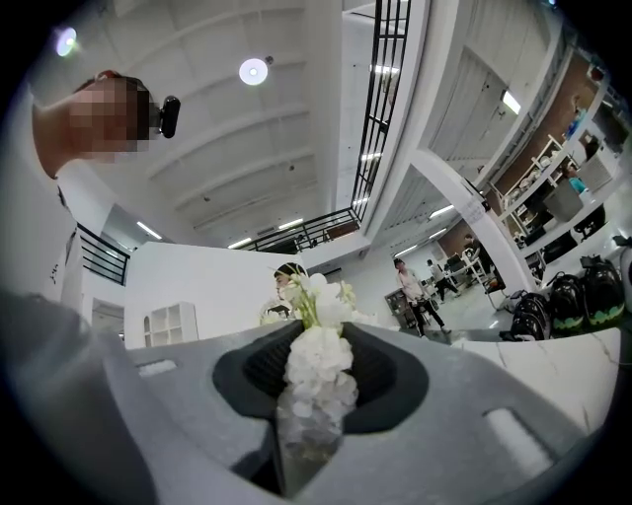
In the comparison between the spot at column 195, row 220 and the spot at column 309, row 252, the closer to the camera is the spot at column 309, row 252.
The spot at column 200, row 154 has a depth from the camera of 3.5 meters.
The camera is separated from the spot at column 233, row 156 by 4.0 meters.
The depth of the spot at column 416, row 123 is 1.3 meters.
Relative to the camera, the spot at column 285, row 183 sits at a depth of 5.6 meters.
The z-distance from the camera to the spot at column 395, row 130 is 1.5 meters.
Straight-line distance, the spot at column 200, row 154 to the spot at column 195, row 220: 2.8 meters.
